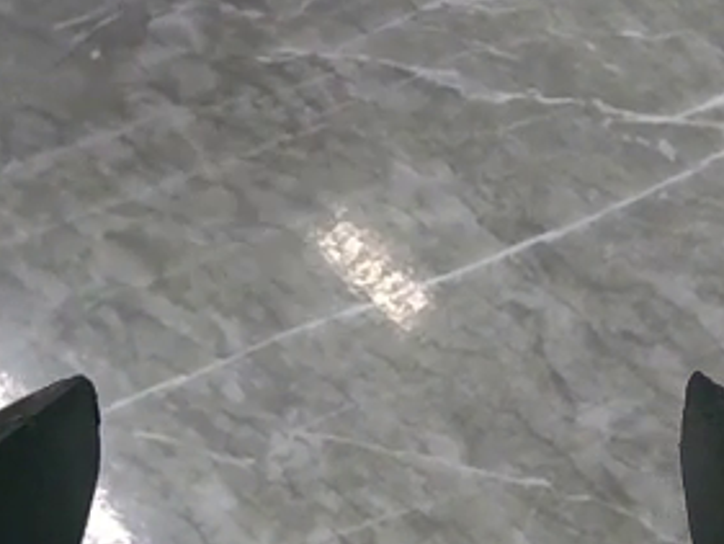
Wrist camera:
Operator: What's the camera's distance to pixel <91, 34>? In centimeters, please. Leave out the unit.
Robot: 42.1
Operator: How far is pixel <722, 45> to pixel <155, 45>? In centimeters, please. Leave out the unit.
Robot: 22.6
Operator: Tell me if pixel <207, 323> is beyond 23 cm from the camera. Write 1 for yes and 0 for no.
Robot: 1
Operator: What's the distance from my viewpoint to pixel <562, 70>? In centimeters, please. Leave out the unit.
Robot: 39.4
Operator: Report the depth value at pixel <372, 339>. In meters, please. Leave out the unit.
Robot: 0.375
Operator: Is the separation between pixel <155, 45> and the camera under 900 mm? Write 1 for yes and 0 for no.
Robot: 1
